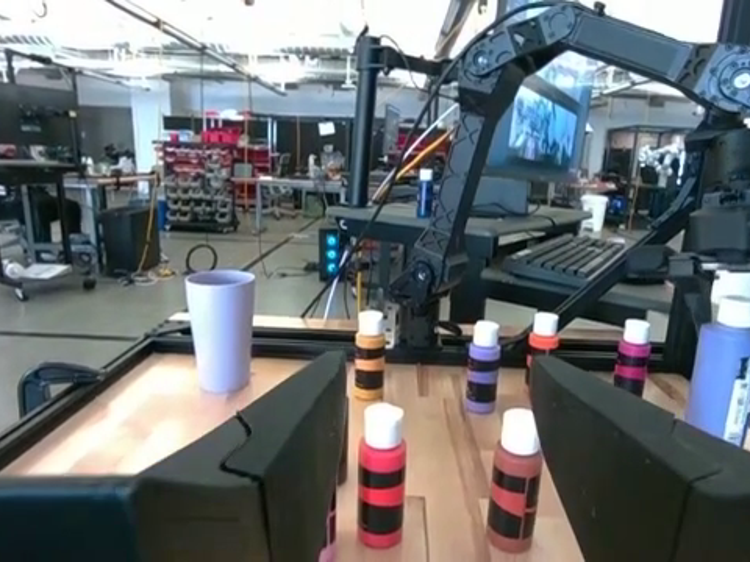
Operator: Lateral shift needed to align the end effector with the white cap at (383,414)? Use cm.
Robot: 1.8 left
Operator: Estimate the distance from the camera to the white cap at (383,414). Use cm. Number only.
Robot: 34.7
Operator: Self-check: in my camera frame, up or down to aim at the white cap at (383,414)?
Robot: down
